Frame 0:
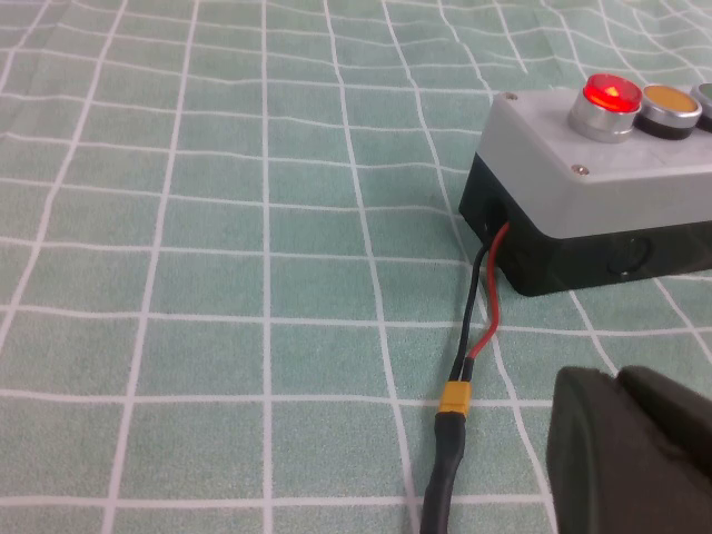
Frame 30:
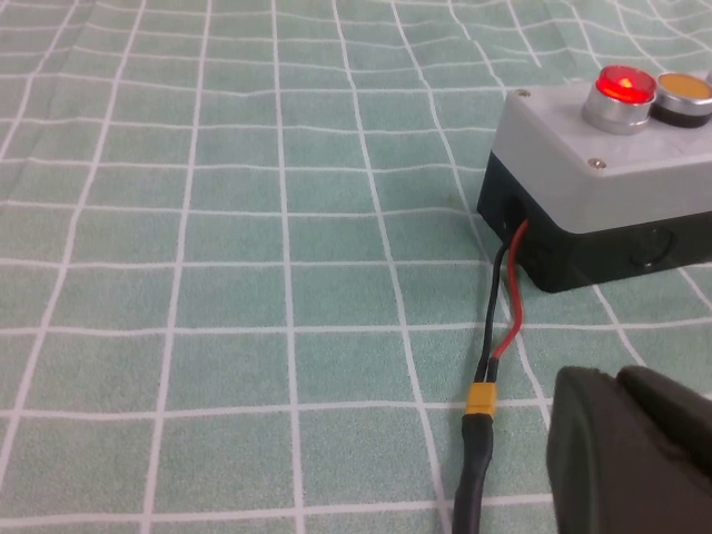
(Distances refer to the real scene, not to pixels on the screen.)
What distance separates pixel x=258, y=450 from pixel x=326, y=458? 2.5 centimeters
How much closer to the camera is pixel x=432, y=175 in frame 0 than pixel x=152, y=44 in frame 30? 11.5 centimeters
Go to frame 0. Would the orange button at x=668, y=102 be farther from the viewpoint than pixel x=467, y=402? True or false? true
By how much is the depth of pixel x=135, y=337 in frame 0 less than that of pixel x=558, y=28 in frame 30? 28.9 centimeters
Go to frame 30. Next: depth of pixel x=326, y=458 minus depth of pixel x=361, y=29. -30.1 centimeters
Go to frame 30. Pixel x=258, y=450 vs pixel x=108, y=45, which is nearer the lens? pixel x=258, y=450
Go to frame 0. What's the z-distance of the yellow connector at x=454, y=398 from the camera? 26.4 centimeters
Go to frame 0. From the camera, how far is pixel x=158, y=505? 22.6 centimeters
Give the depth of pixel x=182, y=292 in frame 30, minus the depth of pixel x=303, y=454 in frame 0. 6.6 centimeters
